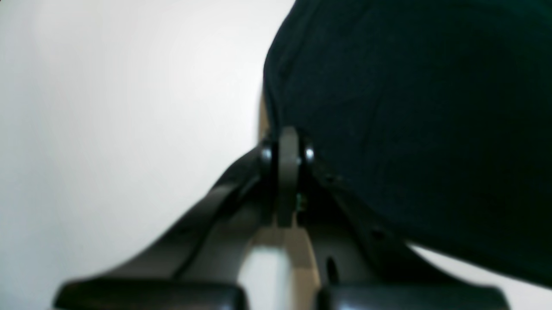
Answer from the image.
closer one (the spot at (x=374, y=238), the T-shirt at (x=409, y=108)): The spot at (x=374, y=238)
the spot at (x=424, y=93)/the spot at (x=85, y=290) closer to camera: The spot at (x=85, y=290)
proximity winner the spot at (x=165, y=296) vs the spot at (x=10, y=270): The spot at (x=165, y=296)
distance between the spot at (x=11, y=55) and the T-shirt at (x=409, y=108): 30 centimeters
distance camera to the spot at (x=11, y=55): 17 centimeters
